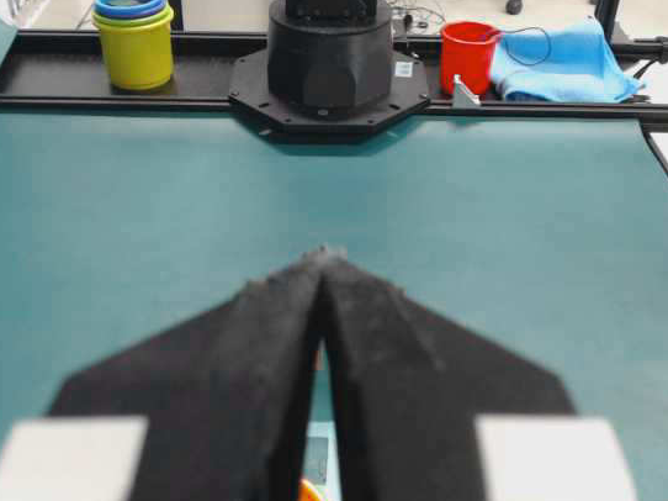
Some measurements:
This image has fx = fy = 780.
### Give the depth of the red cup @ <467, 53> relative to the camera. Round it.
approximately 35 in

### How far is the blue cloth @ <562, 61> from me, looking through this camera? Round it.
approximately 38 in

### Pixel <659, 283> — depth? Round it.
approximately 24 in

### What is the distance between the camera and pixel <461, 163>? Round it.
approximately 31 in

